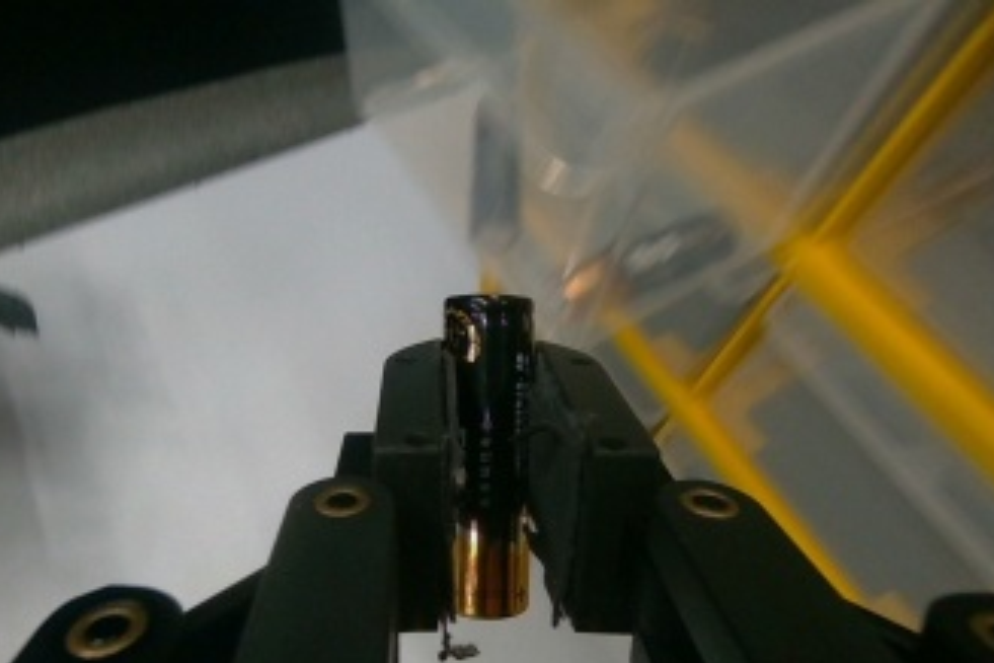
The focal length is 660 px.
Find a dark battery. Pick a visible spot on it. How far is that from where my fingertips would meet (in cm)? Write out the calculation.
Where the fingertips would meet: at (473, 403), depth ≈ 11.2 cm
Dark battery: at (487, 320), depth ≈ 9.1 cm
Ahead = object depth − fingertip depth = 9.1 − 11.2 = -2.1 cm
Right of the fingertips ≈ 0.0 cm
Down from the fingertips ≈ -1.2 cm
Straight-line distance = √(ahead² + right² + down²) = √((-2.1)² + 0.0² + (-1.2)²) = 2.4 cm
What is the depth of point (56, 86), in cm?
121.4
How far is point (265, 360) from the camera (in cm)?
41.4
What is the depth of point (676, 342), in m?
0.26
